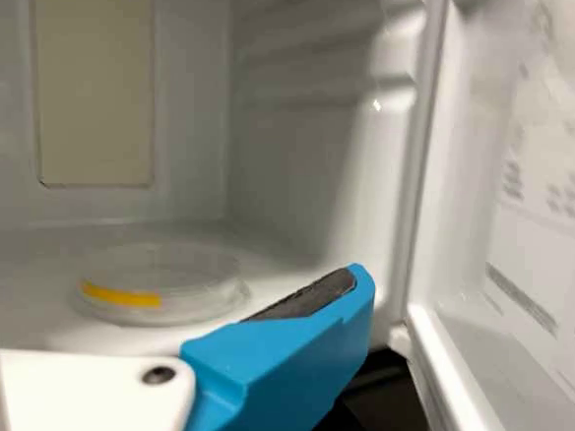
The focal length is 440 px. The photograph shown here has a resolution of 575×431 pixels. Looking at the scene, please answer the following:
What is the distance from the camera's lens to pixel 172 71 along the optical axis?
431 millimetres

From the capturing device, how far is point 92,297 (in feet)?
0.731

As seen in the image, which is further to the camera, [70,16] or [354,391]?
[70,16]

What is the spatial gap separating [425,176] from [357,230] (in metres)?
0.064

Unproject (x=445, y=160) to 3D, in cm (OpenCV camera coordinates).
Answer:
(9.4, -3.2, 26.2)

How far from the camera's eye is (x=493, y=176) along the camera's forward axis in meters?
0.215

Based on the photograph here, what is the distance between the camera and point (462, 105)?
0.808 feet

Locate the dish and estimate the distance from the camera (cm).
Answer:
(167,293), 21.7 cm

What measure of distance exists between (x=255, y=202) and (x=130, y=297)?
0.747ft

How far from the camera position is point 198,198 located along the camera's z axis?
0.468 metres

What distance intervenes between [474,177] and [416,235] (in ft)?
0.185

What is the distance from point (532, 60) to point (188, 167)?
0.339 meters

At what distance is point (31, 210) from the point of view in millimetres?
402

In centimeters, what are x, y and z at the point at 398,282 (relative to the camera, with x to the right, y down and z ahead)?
(7.2, 4.4, 28.7)

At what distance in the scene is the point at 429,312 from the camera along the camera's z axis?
0.275m

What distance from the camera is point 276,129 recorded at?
39.8 centimetres

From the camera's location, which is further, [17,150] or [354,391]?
[17,150]

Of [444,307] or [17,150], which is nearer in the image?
[444,307]
